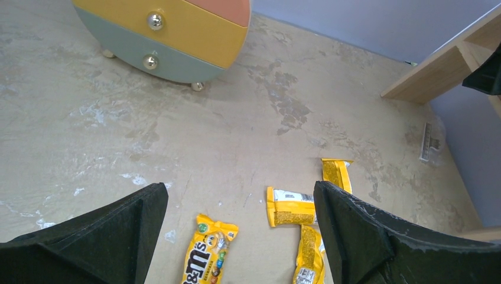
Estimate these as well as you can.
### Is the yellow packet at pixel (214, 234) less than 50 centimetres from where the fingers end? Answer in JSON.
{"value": true}

